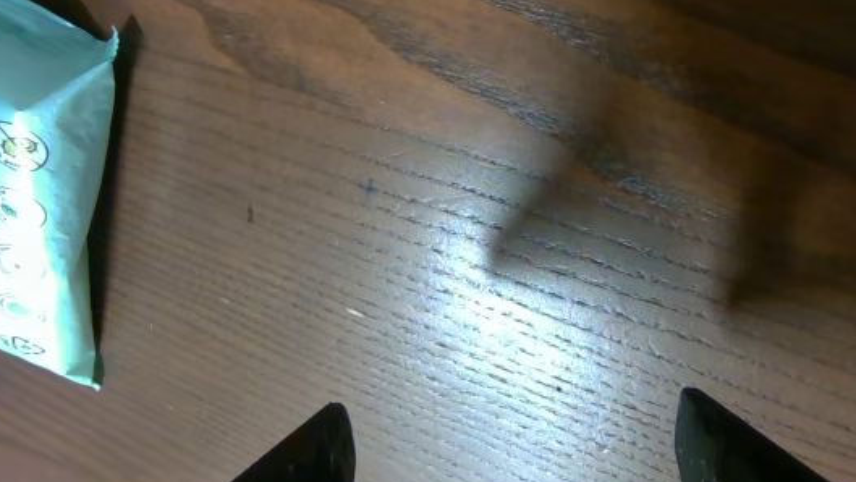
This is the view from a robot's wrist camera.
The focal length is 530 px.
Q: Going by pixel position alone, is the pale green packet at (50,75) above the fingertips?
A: yes
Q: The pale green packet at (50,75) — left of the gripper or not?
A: yes
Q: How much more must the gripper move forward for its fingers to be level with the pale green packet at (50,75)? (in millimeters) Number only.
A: 59
